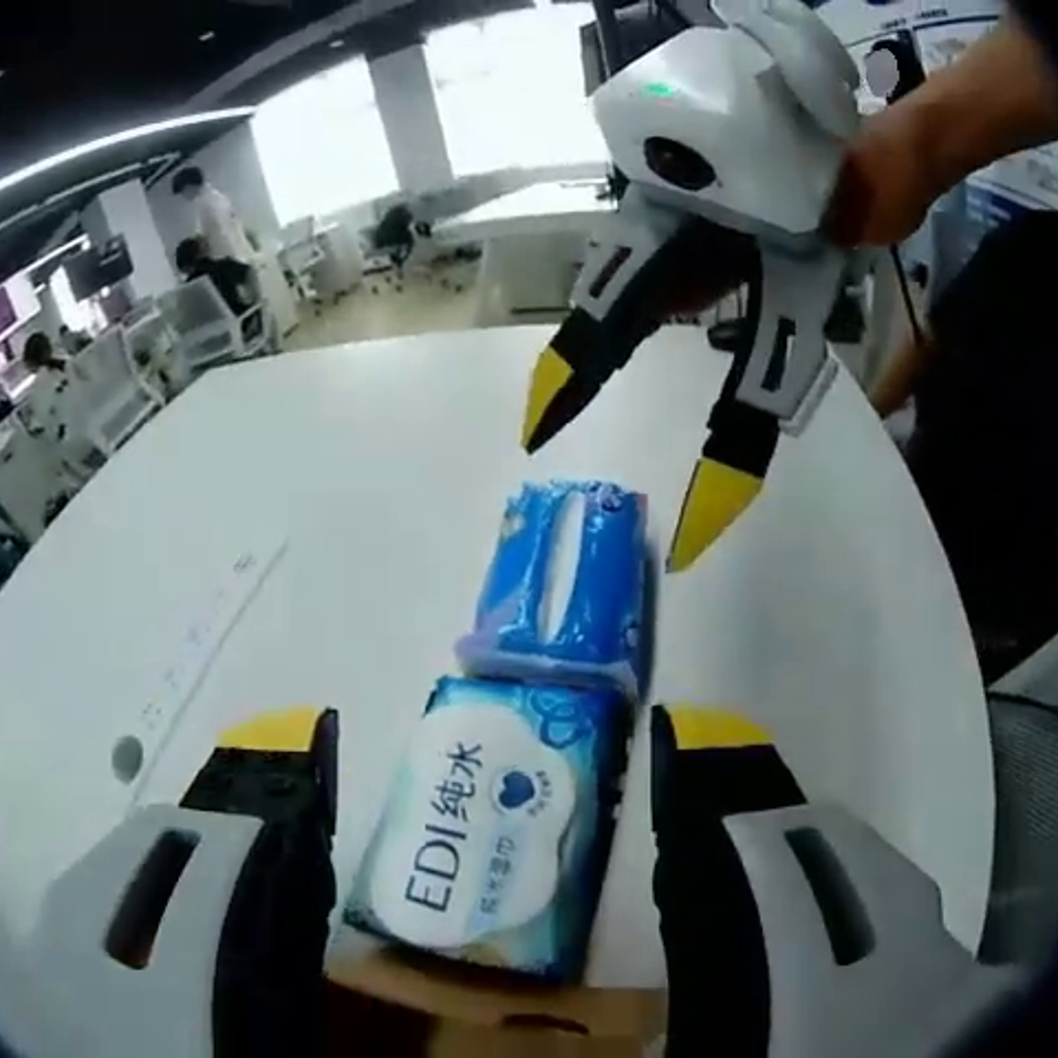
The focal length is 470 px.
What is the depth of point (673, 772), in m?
0.073
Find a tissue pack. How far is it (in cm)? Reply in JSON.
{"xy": [560, 600], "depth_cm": 23.1}
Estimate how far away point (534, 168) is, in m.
3.608
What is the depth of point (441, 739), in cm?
17.8
